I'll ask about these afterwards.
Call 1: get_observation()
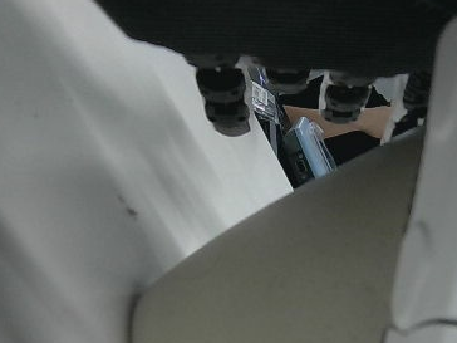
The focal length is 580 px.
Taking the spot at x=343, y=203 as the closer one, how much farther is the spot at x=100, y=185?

5.4 centimeters

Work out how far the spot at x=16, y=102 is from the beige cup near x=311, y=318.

10.1 centimeters

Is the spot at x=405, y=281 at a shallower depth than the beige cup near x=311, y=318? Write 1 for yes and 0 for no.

1

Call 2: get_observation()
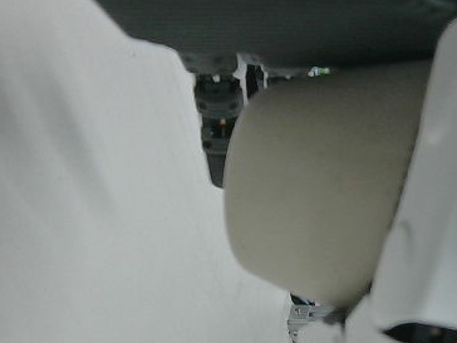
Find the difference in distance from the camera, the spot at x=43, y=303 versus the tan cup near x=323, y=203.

20.1 centimeters

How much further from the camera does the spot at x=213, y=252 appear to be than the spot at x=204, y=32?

40.9 centimeters

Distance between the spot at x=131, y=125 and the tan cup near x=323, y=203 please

30.5 centimeters

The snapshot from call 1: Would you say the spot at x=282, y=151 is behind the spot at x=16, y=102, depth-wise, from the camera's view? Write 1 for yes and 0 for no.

1

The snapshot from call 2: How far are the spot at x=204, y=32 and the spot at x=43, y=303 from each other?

24.3 centimeters

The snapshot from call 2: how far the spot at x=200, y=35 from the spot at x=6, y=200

21.6 centimeters

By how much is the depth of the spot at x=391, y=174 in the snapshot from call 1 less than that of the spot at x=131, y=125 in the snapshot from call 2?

25.7 centimeters

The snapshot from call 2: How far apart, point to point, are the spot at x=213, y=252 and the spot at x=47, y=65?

23.7 centimeters

